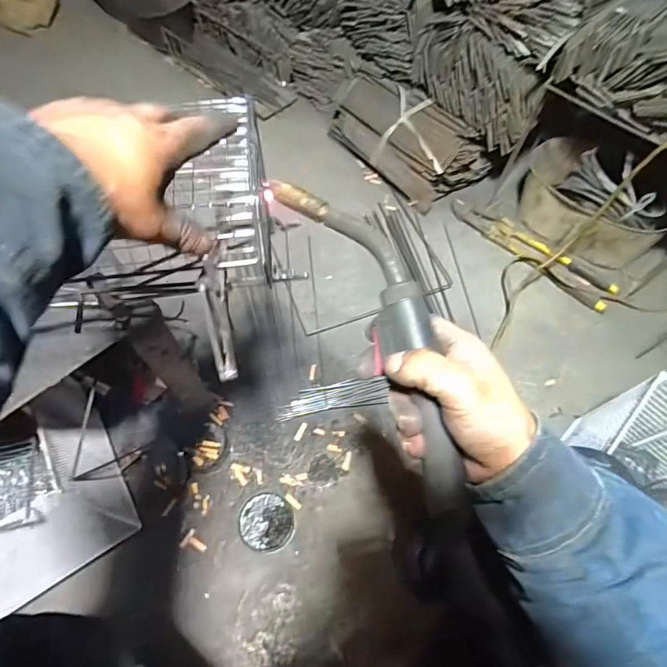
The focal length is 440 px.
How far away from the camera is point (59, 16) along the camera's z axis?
1423mm

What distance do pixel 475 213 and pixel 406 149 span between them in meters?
0.23

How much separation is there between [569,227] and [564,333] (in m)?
0.24

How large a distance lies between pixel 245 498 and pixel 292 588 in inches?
6.66

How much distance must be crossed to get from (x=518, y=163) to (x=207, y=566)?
1.09 metres

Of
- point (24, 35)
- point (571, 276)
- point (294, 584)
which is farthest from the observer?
point (24, 35)

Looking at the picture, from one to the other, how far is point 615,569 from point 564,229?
906 millimetres

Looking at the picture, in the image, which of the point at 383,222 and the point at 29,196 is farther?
the point at 383,222

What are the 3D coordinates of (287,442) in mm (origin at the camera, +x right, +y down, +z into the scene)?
(-88, 209, 845)

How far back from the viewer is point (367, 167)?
3.753 ft

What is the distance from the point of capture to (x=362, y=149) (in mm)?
1104

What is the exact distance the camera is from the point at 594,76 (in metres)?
0.77

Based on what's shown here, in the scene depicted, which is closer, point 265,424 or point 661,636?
point 661,636

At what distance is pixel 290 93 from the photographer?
1263 mm

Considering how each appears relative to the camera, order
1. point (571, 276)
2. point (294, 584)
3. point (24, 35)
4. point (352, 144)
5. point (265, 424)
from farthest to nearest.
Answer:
point (24, 35)
point (352, 144)
point (571, 276)
point (265, 424)
point (294, 584)

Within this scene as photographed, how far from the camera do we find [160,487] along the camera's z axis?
0.80m

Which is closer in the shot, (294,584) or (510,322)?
(294,584)

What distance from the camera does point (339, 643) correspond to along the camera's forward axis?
70.3 centimetres

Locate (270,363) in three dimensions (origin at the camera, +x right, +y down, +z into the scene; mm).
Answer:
(-132, 64, 923)

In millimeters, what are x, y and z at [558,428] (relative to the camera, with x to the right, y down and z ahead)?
(447, 189, 876)

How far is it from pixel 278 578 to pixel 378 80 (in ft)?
3.61

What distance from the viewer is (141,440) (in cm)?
82.5

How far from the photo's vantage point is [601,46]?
73.0cm
